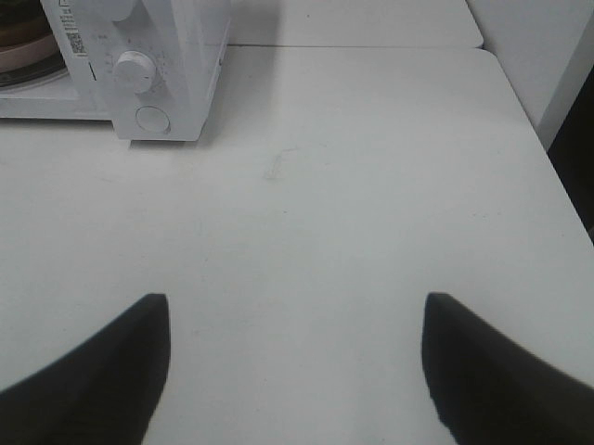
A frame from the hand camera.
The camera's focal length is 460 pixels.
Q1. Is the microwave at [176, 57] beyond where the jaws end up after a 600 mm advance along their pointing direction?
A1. No.

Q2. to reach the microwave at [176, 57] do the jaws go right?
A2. No.

